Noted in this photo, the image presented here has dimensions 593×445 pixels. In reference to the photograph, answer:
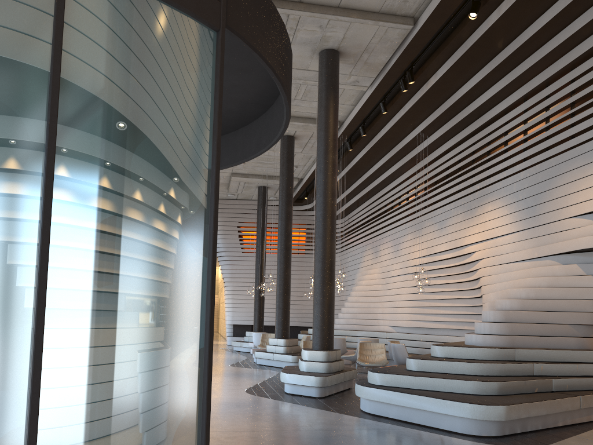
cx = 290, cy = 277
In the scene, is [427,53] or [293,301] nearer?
[427,53]

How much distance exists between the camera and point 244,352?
59.0ft

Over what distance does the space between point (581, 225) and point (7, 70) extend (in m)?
7.94

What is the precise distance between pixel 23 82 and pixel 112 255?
59 centimetres

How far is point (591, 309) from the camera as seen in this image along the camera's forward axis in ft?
24.0

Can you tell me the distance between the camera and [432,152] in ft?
41.3

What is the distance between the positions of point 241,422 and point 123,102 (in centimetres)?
483

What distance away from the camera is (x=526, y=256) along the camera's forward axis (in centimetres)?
871

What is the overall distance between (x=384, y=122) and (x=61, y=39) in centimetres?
1137

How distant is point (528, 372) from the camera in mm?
6784

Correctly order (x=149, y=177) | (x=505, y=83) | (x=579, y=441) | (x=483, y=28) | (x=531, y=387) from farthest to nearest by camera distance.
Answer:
1. (x=505, y=83)
2. (x=483, y=28)
3. (x=531, y=387)
4. (x=579, y=441)
5. (x=149, y=177)

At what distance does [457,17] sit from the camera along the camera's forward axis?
8.14 metres

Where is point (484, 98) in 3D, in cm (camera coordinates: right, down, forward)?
(366, -339, 964)

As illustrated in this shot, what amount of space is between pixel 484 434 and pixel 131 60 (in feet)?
17.3

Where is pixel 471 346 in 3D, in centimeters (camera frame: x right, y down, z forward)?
(256, 97, 723)

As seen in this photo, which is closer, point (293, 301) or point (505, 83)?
point (505, 83)

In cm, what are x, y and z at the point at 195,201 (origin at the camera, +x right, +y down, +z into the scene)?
(-36, -29, 195)

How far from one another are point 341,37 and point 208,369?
8128 millimetres

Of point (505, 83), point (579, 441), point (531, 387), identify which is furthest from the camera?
point (505, 83)

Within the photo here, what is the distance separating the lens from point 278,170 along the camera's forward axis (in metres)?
17.1

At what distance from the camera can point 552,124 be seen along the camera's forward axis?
834cm

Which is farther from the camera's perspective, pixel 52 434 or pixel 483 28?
pixel 483 28

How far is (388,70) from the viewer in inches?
380
